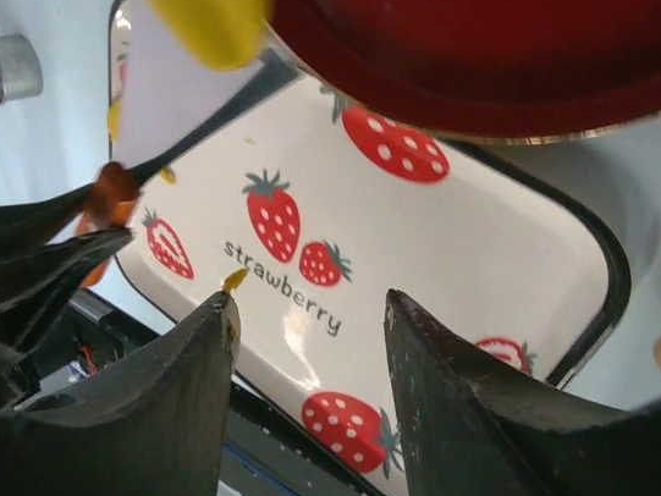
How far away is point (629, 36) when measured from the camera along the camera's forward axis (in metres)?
0.20

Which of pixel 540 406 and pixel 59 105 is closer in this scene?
pixel 540 406

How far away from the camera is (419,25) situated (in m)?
0.24

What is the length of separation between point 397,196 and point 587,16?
0.401 ft

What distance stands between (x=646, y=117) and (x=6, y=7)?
510mm

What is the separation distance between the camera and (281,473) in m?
0.48

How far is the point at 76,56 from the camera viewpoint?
0.42m

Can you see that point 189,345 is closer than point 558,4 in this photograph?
Yes

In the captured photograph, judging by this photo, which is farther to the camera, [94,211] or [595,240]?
[94,211]

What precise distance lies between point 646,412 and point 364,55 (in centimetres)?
25.1

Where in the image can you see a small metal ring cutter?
[4, 65]

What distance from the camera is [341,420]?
39.7 cm

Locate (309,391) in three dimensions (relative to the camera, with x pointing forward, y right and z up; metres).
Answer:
(0.406, -0.016, -0.110)

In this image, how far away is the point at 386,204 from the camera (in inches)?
11.65

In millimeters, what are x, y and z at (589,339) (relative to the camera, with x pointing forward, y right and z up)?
(246, 119, -42)

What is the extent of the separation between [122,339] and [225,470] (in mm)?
176

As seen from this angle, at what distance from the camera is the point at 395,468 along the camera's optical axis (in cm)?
38.0

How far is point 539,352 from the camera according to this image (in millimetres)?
277
